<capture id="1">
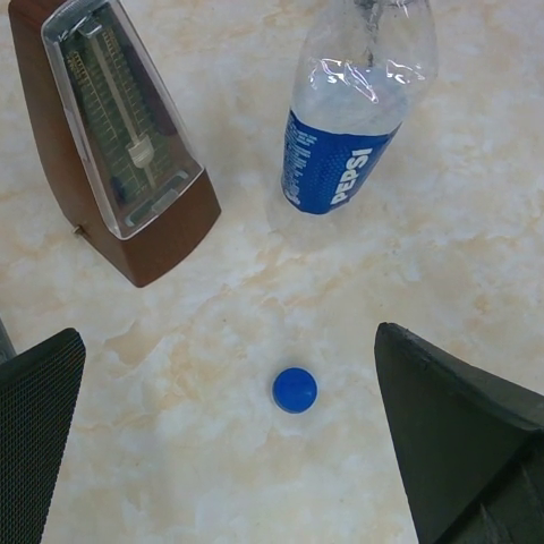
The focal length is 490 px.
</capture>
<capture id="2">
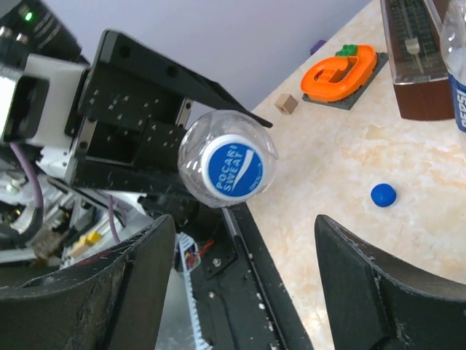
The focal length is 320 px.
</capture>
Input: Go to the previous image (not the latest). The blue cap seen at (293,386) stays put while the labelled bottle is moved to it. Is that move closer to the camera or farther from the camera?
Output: farther
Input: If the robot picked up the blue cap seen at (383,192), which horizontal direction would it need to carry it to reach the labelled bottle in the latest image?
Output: left
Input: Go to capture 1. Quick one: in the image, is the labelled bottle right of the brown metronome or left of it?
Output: right
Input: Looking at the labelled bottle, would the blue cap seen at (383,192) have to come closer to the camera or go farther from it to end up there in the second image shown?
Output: closer
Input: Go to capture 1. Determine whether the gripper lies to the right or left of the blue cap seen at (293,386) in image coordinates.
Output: left
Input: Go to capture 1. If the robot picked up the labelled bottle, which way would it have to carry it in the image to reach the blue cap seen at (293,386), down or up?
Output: down
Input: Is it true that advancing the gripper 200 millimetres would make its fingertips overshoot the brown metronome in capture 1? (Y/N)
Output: Y
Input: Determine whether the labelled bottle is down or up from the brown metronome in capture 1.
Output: up
